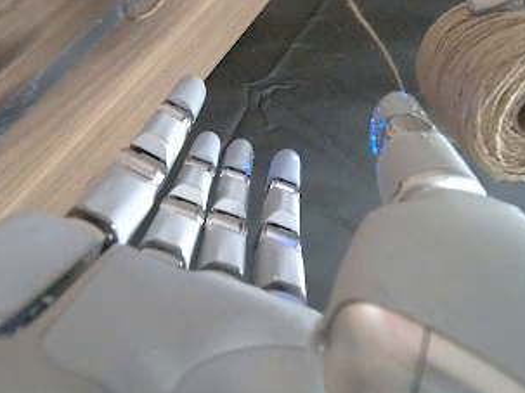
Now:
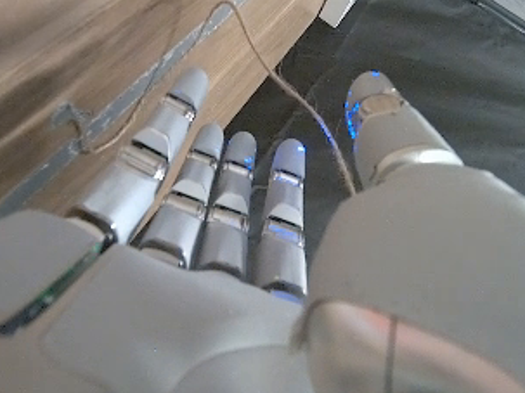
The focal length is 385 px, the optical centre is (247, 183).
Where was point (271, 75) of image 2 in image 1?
out of view
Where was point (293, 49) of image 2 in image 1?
out of view
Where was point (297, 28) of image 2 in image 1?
out of view
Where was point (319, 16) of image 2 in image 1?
out of view
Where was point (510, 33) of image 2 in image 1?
out of view
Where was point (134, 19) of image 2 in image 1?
out of view
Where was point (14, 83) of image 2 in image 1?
out of view
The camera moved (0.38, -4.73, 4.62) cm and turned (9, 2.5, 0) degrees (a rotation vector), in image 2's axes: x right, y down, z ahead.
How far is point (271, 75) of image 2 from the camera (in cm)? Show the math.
Same point in image 1: out of view, so can't triangulate
Estimated depth: about 67.6 cm
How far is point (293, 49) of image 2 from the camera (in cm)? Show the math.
Same point in image 1: out of view, so can't triangulate
Estimated depth: about 76.5 cm
